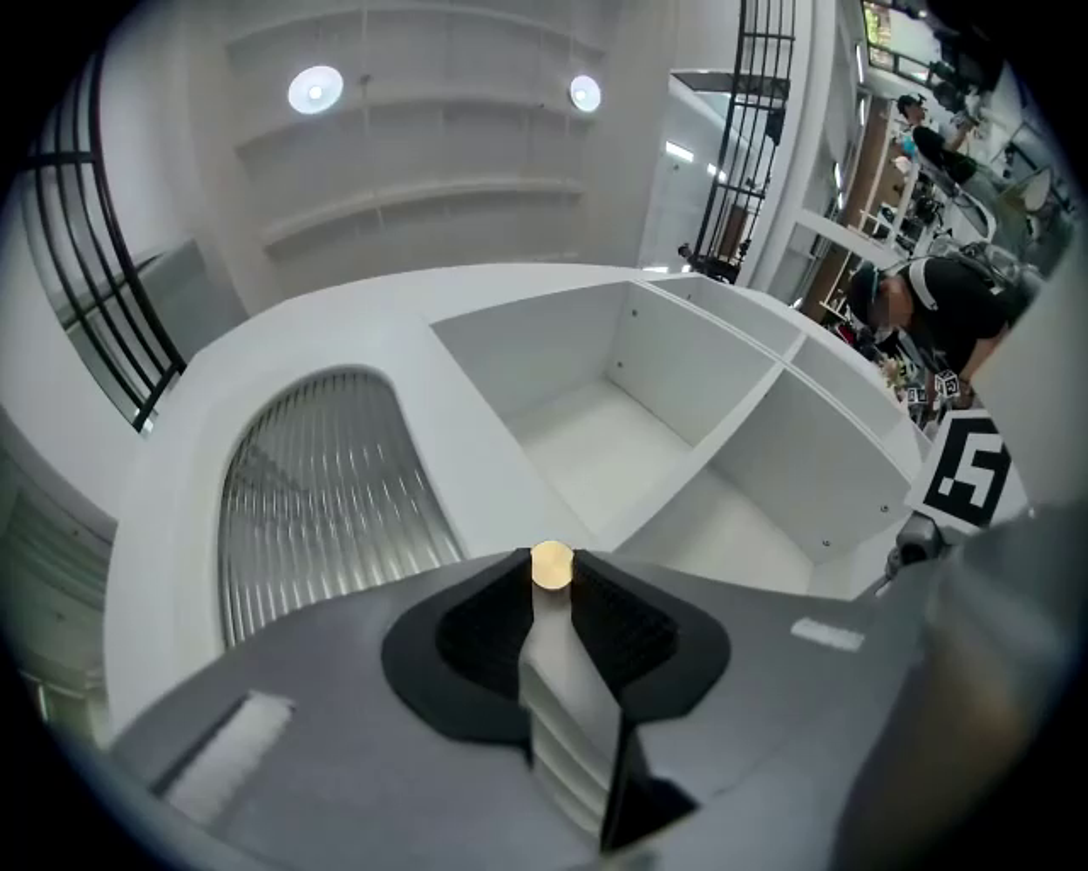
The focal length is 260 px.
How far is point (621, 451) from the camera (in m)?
0.468
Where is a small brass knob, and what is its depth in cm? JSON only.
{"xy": [553, 567], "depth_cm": 10.9}
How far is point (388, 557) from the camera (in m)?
0.114
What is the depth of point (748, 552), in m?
0.341
